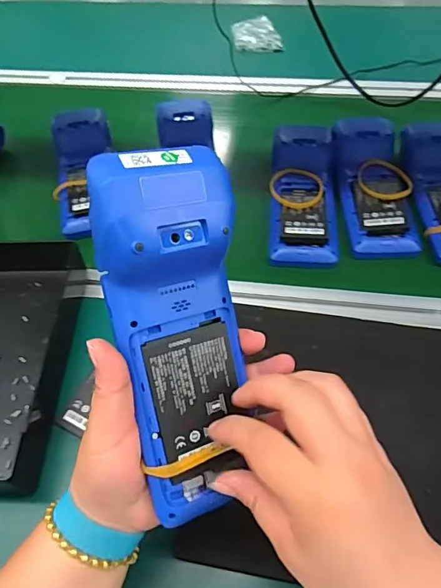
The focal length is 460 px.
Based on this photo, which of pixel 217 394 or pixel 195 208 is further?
pixel 217 394

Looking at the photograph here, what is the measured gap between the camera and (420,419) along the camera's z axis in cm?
42.2

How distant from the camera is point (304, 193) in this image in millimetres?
596

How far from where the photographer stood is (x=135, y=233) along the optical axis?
24.2 centimetres

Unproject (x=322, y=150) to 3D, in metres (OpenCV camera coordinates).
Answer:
(0.136, -0.192, 0.609)

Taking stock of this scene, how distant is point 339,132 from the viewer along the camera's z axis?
2.068 ft

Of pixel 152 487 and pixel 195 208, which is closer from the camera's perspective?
pixel 195 208

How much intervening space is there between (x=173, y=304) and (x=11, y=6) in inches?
42.75

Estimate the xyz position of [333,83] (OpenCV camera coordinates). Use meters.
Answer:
(0.189, -0.351, 0.764)

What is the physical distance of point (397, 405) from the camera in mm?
431

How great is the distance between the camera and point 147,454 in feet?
0.915

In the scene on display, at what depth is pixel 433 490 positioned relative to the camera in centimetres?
38.7

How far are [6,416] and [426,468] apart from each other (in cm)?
39.1

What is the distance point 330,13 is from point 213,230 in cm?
93.0

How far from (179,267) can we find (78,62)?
1076mm

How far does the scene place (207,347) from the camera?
29.2cm

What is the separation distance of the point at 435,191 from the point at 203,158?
43.1cm

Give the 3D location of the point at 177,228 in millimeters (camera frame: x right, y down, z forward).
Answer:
(-24, -37, 254)

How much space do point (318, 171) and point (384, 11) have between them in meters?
0.550

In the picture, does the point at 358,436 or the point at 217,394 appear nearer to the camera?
the point at 358,436

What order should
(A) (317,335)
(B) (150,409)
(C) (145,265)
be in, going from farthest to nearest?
1. (A) (317,335)
2. (B) (150,409)
3. (C) (145,265)

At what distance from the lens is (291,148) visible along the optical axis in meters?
0.611

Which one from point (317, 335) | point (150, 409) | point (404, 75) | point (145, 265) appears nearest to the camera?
point (145, 265)
